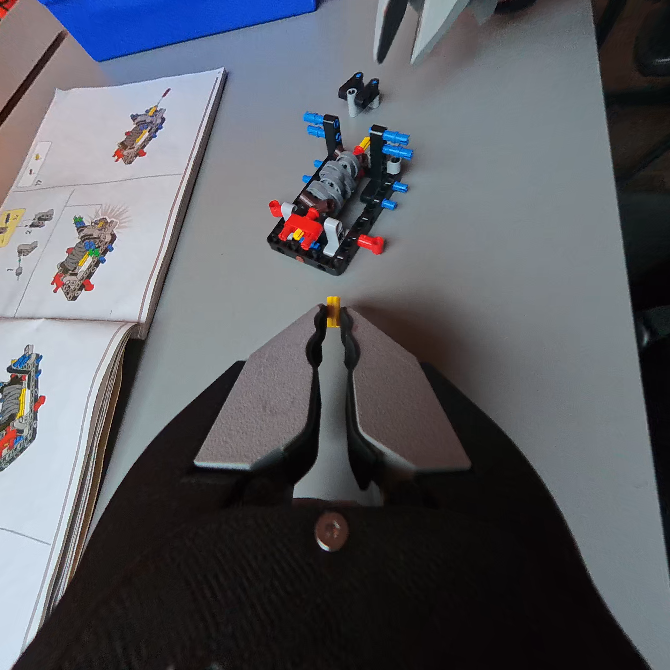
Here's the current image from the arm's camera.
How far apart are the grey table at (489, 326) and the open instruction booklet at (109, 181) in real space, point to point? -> I get 322 mm.
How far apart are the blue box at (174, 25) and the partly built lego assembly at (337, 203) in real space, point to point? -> I get 321 mm.
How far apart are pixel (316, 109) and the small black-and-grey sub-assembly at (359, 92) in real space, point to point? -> I get 41 mm.
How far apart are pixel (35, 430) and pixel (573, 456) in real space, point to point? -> I get 295 mm.
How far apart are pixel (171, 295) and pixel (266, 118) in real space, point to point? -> I get 174 mm.
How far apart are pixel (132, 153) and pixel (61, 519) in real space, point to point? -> I get 283 mm.
